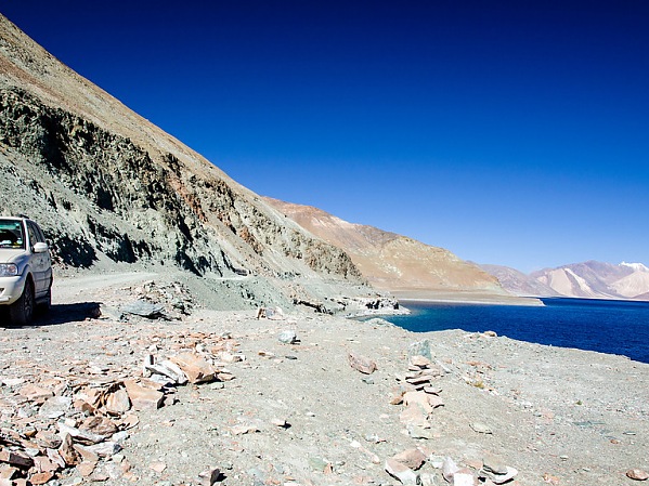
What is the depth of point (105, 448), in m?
4.71
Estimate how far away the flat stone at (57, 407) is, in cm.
535.9
